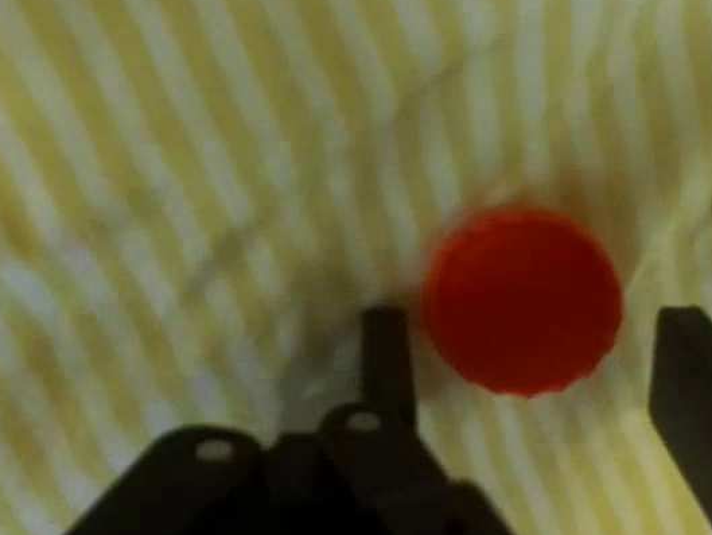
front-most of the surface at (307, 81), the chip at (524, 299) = the surface at (307, 81)
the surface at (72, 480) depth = 16 cm
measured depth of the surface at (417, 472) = 11 cm
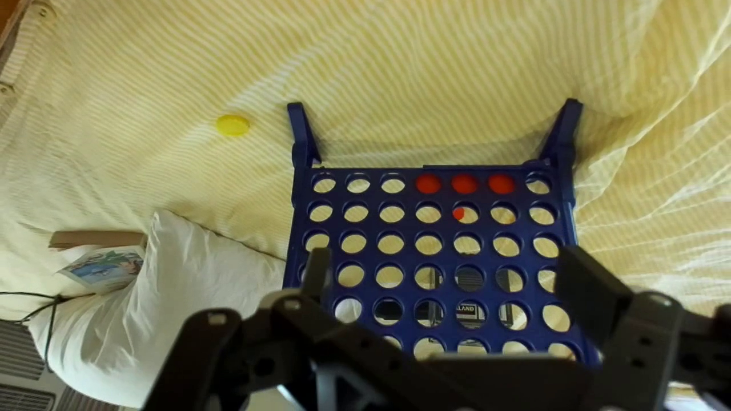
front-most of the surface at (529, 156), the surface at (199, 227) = the surface at (529, 156)
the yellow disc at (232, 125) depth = 43 cm
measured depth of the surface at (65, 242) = 64 cm
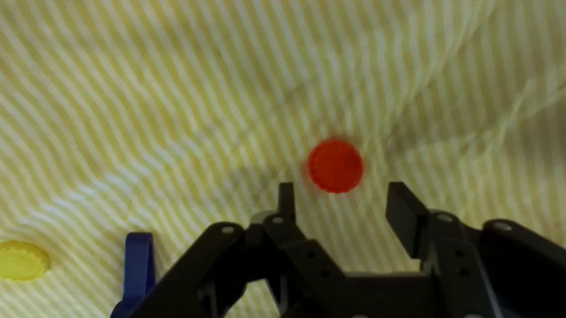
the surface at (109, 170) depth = 18 cm
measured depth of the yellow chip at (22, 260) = 20 cm
